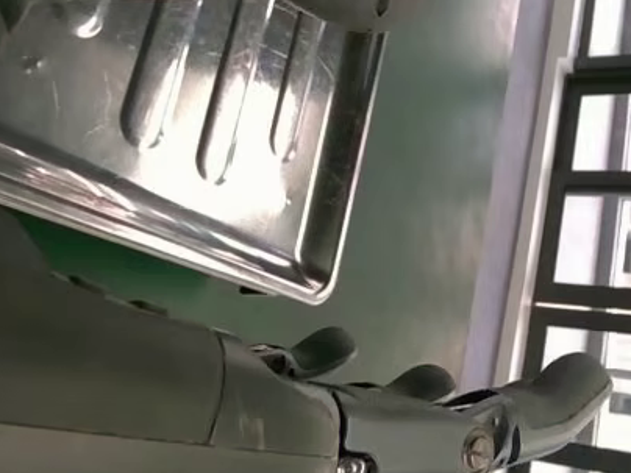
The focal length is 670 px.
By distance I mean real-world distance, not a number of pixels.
[request] Can you estimate how far pixel (x=388, y=252) is from pixel (x=397, y=353)?
[reply] 3.8 inches
[request] How much distance separates the camera from pixel (x=277, y=266)?
[reply] 13.8 inches
[request] How far does pixel (x=256, y=44) lie from the point of view of this shot?
[reply] 13.1 inches
[request] Work out how far pixel (x=49, y=88) is from the camera's viewpoint.
[reply] 10.0 inches
[request] Is pixel (x=397, y=353) out past 13 inches from the camera?
[reply] Yes
